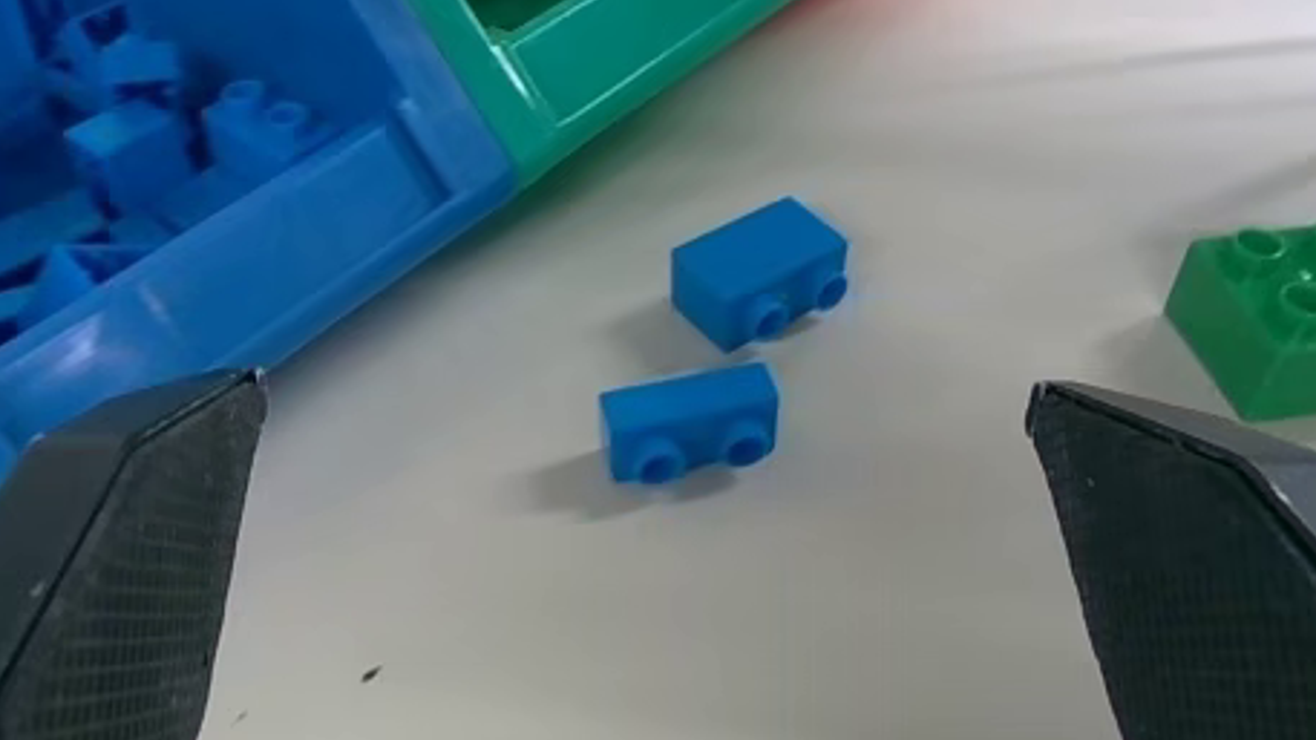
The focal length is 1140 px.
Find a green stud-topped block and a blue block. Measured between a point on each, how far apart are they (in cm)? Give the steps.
Green stud-topped block: pixel (1303, 323), depth ≈ 20.0 cm
Blue block: pixel (764, 269), depth ≈ 22.8 cm
Difference across the image ≈ 9.2 cm
Depth difference = 22.8 − 20.0 = 2.8 cm
Distance = √(difference across the image² + depth difference²) = √(9.2² + 2.8²) = 9.6 cm
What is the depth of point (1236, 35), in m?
0.298
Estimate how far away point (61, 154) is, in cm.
28.0
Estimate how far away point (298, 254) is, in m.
0.206
